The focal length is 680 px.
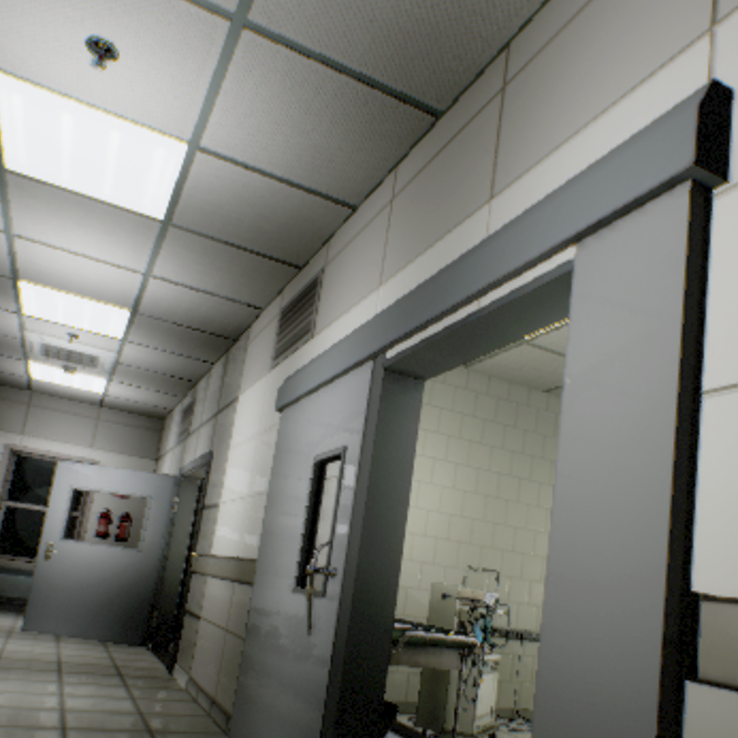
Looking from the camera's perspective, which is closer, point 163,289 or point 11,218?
point 11,218

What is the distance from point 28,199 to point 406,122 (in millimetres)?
2770

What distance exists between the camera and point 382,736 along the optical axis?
11.7 ft

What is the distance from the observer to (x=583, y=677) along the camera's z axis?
153 centimetres

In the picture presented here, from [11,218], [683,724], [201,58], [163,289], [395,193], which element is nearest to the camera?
[683,724]

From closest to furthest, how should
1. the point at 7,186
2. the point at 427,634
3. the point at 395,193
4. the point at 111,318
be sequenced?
1. the point at 427,634
2. the point at 395,193
3. the point at 7,186
4. the point at 111,318

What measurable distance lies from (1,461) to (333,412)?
337 inches

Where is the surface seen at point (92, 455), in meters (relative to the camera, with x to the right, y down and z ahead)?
(-4.36, 1.43, 10.77)

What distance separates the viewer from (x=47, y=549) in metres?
7.90

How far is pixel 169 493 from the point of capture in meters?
8.09

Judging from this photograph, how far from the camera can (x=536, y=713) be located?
1636mm

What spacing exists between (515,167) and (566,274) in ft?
2.28

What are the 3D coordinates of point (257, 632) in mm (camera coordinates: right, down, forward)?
(-668, 1585, 3894)

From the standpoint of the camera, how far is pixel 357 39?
308 cm

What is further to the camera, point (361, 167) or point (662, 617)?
point (361, 167)

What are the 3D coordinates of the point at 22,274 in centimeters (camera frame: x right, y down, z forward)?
(-297, -76, 609)

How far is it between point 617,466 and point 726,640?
1.58 feet

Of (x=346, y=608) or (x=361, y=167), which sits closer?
(x=346, y=608)

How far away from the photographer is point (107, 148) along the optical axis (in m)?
4.11

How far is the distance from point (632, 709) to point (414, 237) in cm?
246

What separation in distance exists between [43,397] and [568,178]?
10.2 metres

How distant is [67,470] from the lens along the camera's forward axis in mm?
8212

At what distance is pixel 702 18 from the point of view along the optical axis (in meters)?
1.96
